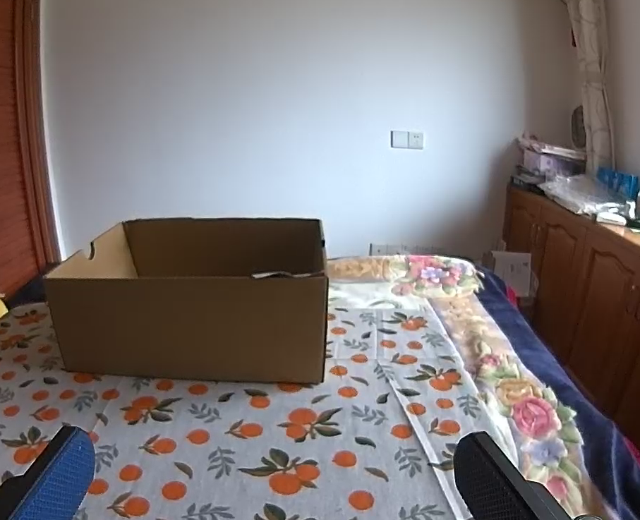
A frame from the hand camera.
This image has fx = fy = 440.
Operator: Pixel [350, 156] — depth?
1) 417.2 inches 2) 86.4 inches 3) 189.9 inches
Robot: 2
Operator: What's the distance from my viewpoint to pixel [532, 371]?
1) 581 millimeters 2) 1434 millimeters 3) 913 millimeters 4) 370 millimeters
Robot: 3
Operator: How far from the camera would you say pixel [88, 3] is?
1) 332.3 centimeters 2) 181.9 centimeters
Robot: 2
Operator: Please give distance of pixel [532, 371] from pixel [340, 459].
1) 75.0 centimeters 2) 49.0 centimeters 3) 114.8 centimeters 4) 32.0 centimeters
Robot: 1
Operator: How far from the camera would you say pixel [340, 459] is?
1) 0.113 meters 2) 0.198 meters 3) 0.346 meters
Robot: 3
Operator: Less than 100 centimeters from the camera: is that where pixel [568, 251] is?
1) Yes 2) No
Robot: 2
